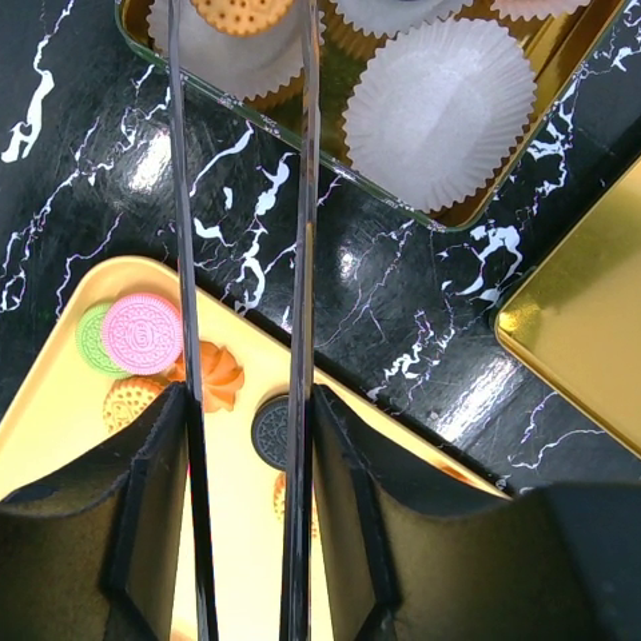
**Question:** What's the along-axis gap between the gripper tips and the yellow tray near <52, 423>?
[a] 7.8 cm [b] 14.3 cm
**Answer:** a

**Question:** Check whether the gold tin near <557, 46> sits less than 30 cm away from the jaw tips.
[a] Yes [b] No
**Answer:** a

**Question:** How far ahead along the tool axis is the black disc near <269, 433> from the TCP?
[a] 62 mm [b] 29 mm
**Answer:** a

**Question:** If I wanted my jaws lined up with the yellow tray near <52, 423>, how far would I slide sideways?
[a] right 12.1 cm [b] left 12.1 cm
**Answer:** b

